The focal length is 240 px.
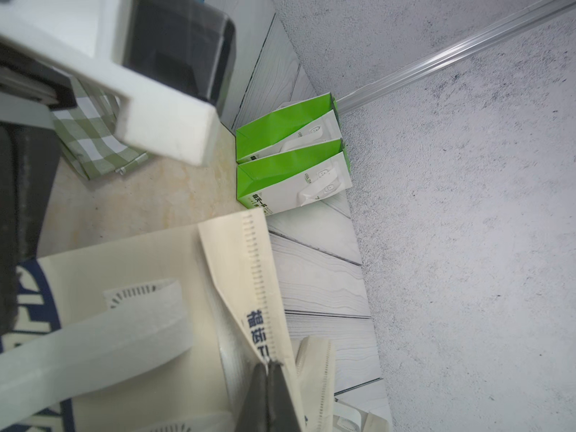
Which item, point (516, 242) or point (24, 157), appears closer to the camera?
point (24, 157)

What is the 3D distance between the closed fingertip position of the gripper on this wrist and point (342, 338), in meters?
0.55

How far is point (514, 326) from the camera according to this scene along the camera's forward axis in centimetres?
48.1

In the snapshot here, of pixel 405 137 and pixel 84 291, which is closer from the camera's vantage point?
pixel 84 291

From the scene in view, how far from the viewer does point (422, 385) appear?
0.51 meters

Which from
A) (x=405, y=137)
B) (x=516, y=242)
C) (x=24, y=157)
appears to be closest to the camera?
(x=24, y=157)

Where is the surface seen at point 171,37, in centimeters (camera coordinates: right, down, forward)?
(-3.5, -4.9, 7.2)

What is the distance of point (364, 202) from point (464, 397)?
42.4 cm

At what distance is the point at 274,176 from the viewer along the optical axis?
22.01 inches

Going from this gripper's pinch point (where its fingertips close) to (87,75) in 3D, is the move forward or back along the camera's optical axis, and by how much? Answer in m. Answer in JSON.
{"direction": "back", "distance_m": 0.026}

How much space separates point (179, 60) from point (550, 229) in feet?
2.23

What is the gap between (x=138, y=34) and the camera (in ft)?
0.23

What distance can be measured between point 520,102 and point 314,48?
0.46m

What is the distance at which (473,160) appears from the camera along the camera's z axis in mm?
579

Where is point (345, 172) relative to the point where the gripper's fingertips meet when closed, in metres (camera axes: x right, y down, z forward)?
(0.134, -0.146, 0.476)

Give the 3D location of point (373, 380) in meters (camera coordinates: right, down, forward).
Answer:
(0.189, 0.344, 0.541)

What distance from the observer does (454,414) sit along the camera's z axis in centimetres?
47.9

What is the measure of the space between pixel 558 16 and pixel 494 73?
137 millimetres

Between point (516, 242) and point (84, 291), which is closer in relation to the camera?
point (84, 291)

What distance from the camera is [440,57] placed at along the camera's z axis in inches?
25.08

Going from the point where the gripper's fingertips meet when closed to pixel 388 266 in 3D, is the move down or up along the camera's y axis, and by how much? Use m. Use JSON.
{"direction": "down", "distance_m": 0.059}

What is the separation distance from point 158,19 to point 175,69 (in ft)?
0.04

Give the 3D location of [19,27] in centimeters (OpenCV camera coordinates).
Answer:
(-6.9, -4.5, 5.9)

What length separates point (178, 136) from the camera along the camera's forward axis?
77 millimetres

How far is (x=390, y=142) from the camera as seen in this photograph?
662mm

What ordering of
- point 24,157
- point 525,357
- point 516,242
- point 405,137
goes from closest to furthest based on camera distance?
1. point 24,157
2. point 525,357
3. point 516,242
4. point 405,137

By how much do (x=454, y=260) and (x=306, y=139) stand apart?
1.326 ft
